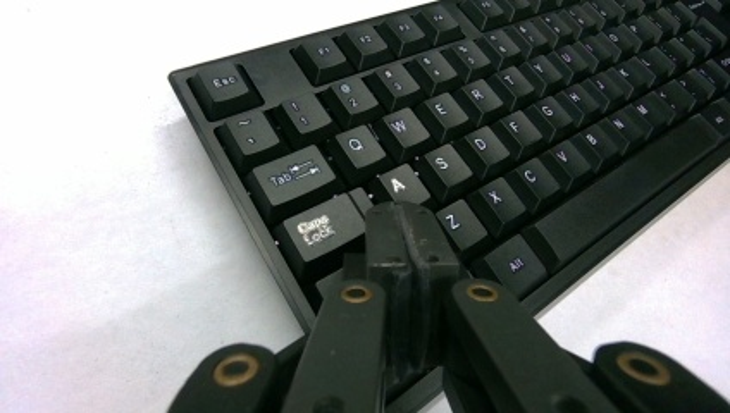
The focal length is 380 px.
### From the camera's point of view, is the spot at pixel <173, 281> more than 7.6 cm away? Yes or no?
yes

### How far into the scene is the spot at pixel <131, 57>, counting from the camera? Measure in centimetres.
Maybe 14.4 cm.

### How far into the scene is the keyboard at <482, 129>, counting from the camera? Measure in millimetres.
135 mm or so.

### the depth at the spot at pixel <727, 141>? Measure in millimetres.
168 mm, roughly.

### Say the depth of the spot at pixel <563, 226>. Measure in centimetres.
The camera is 12.6 cm from the spot at pixel <563, 226>.

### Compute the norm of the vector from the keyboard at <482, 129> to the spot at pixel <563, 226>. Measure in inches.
It comes to 1.7 in.

